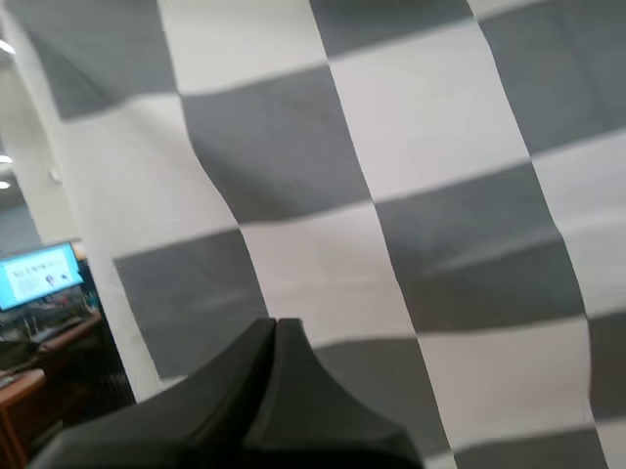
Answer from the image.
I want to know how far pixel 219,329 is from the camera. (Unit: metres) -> 0.417 metres.
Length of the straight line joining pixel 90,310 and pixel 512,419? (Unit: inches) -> 122.1 inches.
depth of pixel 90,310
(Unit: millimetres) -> 2817 millimetres.
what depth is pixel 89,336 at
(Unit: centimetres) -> 237.2 centimetres.
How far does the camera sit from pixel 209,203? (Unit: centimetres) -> 39.8 centimetres.
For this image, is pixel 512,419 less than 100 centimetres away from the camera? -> Yes.
